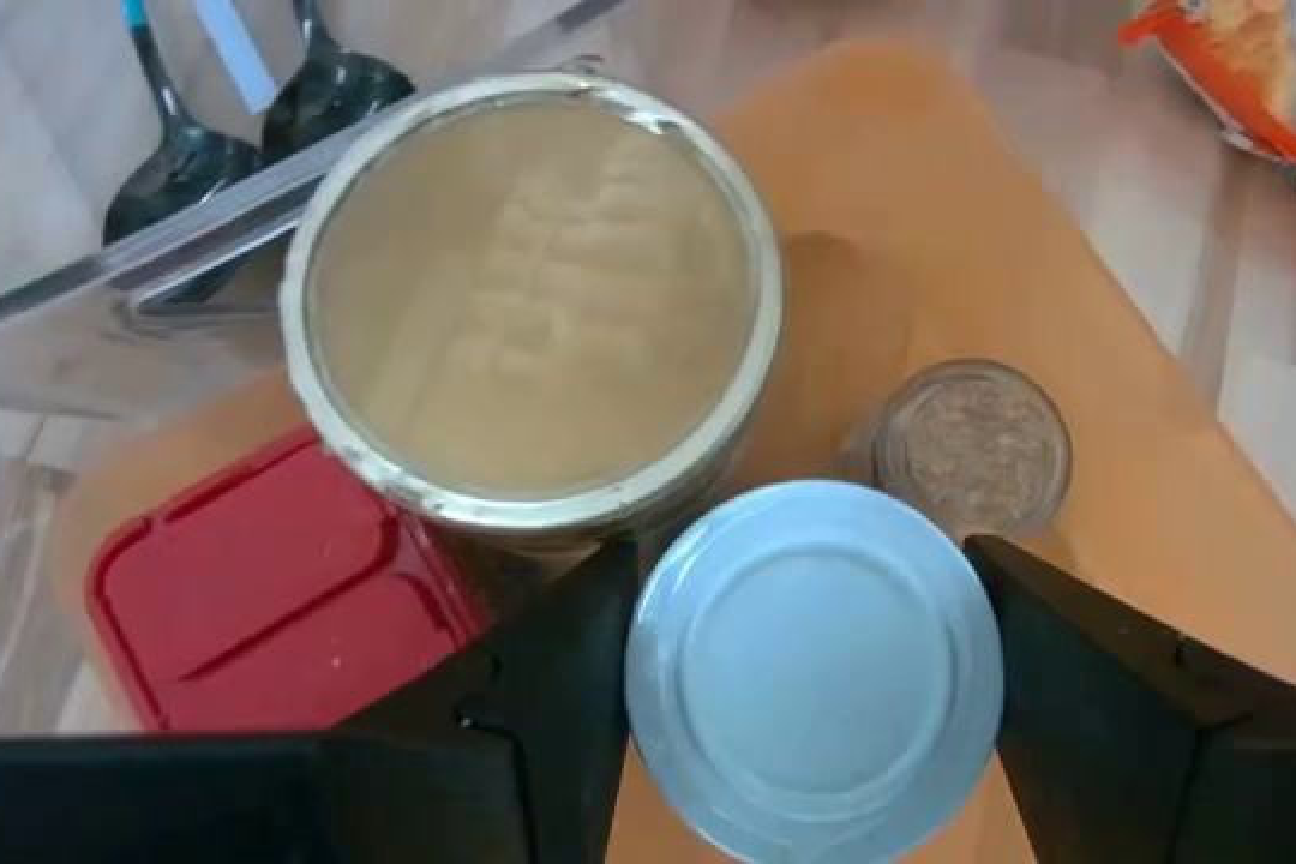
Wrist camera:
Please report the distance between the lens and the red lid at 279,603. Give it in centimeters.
11.0

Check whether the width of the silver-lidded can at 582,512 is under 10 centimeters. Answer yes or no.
Yes

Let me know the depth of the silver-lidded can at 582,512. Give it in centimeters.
8.9

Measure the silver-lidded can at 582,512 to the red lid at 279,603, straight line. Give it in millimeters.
54

